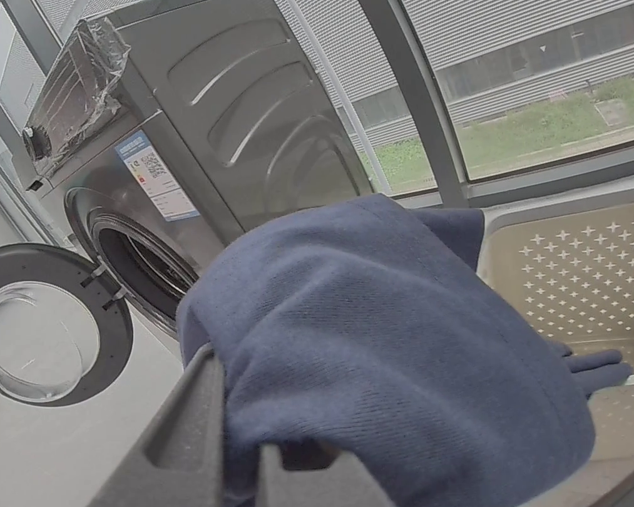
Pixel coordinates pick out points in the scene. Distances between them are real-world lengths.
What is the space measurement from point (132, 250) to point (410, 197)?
0.90m

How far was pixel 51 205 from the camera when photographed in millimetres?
539

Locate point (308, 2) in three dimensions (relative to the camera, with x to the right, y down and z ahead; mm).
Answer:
(10, -683, 737)

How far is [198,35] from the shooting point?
308mm

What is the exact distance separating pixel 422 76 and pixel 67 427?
163.7 cm

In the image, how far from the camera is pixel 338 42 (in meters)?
0.81

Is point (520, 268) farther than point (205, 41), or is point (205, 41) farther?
point (520, 268)

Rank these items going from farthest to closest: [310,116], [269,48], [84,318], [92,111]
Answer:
[84,318] > [310,116] > [269,48] > [92,111]

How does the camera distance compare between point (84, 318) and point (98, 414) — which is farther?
point (98, 414)

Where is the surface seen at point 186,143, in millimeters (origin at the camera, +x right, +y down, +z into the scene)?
(-130, -110, 298)

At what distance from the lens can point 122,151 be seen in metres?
0.29

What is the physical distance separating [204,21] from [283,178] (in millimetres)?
231

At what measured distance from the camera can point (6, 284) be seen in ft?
1.70

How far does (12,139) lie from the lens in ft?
6.12

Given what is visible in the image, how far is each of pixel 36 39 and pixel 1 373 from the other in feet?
5.17

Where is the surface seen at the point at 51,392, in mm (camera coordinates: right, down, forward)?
(-576, 364, 583)

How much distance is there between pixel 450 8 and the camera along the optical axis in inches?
26.85

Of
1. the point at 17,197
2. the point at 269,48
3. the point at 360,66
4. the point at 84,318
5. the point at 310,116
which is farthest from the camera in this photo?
the point at 17,197

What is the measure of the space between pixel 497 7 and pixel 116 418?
5.435 feet

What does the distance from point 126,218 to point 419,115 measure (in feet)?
2.37

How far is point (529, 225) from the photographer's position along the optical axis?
18.44 inches

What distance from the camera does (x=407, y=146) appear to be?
999 millimetres

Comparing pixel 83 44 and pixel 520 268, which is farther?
pixel 520 268
